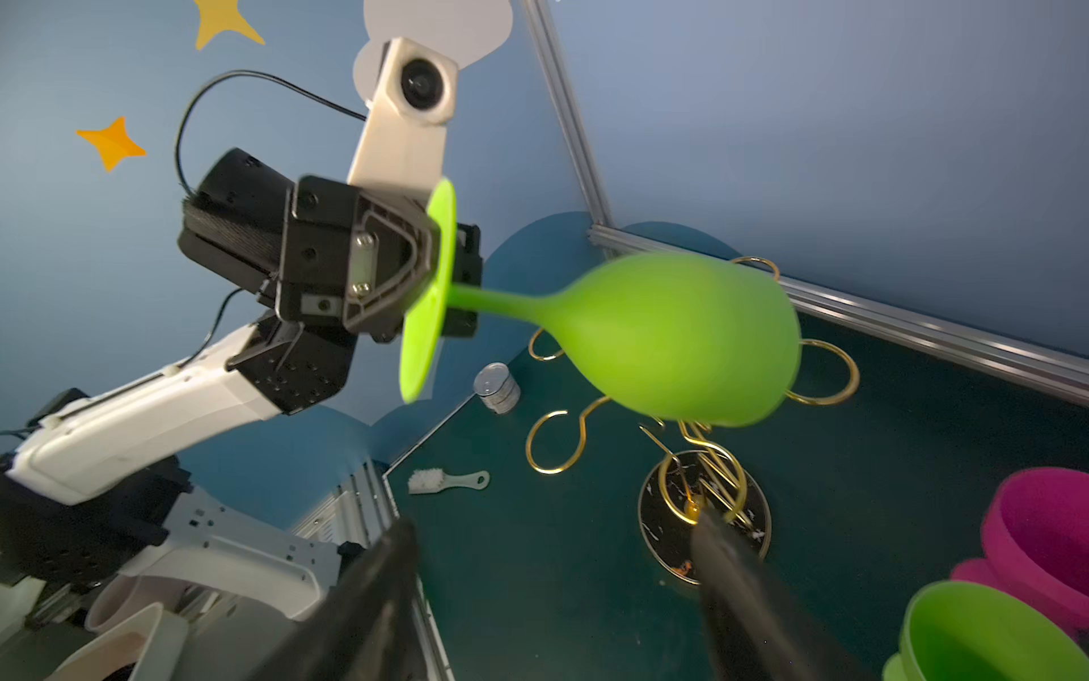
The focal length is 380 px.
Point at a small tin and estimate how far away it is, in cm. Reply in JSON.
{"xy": [498, 386], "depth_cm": 73.6}
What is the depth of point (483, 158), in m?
0.754
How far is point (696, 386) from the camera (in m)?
0.168
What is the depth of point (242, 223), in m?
0.237
